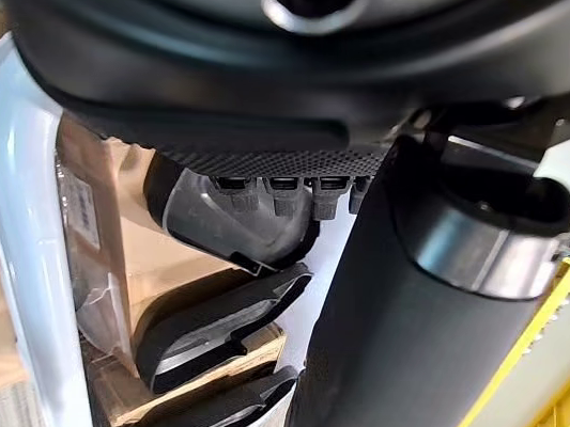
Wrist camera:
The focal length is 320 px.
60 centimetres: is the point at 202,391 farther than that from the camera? nope
